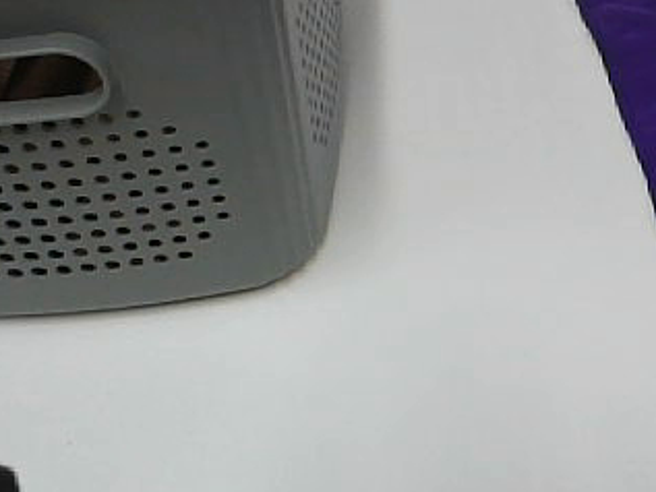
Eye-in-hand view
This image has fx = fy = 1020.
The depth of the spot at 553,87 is 551 millimeters.
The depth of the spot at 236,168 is 419 millimeters.
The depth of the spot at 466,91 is 558 millimeters.
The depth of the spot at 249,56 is 384 millimeters.
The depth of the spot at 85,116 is 390 millimeters.
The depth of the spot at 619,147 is 511 millimeters.
